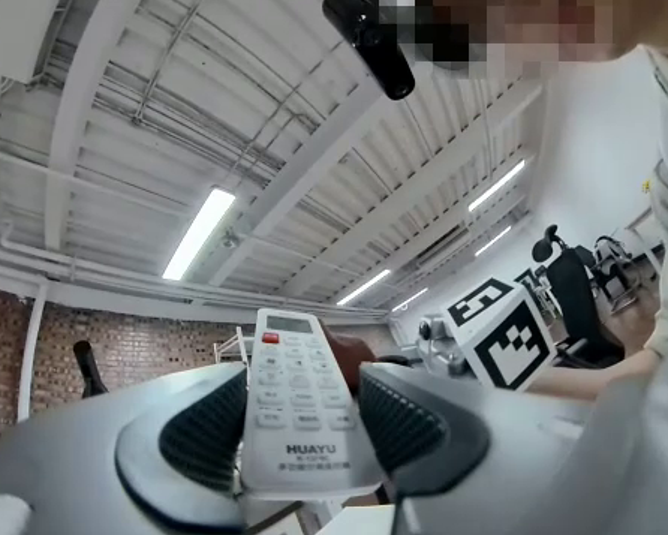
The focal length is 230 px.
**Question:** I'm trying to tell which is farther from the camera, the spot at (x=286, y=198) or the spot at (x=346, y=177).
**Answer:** spot at (x=346, y=177)

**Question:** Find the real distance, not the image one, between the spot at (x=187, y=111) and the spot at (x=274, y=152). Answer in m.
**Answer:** 0.87

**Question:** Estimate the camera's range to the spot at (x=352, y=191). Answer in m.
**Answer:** 2.84

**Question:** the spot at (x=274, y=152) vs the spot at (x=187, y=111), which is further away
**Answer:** spot at (x=274, y=152)

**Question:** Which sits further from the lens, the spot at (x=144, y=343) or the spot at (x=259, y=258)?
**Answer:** spot at (x=259, y=258)

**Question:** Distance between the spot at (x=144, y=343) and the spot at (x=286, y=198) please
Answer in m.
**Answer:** 2.30

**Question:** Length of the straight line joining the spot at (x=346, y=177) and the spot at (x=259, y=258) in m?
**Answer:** 1.65

